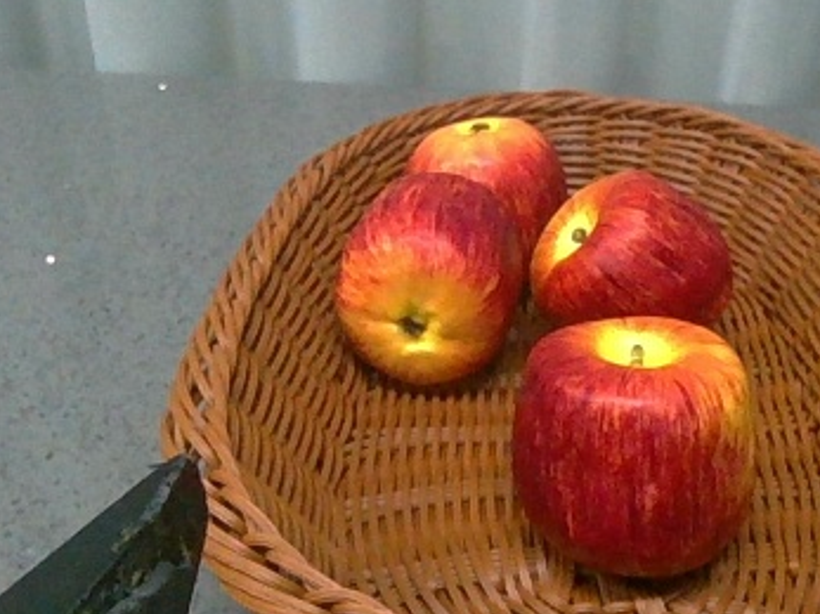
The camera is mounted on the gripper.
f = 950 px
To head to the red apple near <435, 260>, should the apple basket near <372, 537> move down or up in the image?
up
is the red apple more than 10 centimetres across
Nope.
